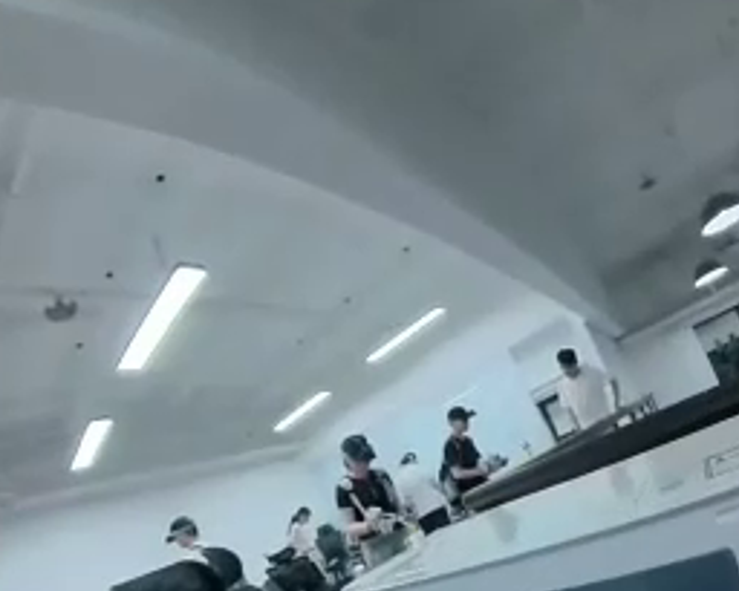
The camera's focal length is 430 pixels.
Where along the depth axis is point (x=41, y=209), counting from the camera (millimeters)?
Looks like 2695 mm.
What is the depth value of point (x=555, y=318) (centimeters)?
It's about 500.5 cm away.
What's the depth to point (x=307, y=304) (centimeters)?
482.4 cm from the camera.
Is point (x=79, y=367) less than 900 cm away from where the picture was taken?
Yep
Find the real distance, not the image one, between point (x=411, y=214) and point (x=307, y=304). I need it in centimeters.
I get 299.4 cm.
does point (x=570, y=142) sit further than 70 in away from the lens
Yep
